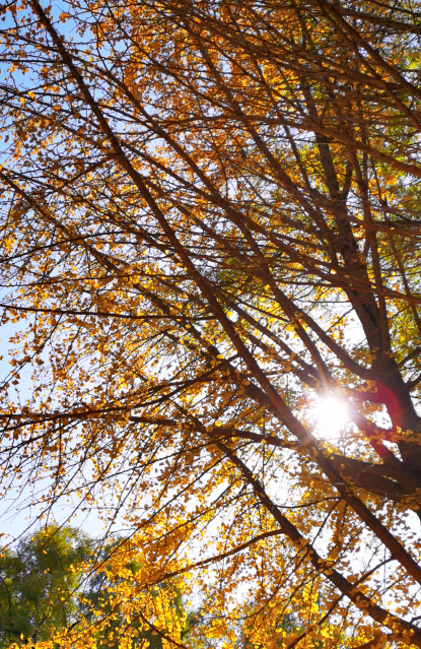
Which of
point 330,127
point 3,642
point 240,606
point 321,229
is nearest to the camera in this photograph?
point 330,127

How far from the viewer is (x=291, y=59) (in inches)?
118

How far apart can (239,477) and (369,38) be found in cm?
319

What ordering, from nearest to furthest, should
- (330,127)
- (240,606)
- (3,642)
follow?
(330,127)
(240,606)
(3,642)

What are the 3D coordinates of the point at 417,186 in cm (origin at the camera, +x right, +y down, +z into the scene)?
(202, -132, 632)

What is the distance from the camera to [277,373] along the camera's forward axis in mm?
5131

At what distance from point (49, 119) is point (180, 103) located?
2.70 ft

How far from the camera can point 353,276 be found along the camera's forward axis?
4048mm

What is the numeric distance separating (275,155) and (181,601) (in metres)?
6.62

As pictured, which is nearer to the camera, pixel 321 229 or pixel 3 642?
pixel 321 229

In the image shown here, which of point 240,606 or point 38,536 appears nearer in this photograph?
point 38,536

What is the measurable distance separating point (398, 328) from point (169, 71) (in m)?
4.67

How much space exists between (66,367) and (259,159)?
219cm

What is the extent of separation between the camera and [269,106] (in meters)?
3.21

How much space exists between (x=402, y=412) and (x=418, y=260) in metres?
1.57

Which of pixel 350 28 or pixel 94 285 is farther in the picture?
pixel 94 285

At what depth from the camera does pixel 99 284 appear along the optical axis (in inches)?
191

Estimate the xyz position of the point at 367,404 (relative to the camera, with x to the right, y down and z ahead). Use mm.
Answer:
(1281, 659, 5092)

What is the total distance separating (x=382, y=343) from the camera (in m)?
5.30

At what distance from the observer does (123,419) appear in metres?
4.55

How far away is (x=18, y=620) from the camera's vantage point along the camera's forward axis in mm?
14702

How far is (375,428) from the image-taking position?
5.24 metres

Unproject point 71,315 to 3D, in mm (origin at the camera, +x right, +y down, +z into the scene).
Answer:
(-1032, -59, 4699)
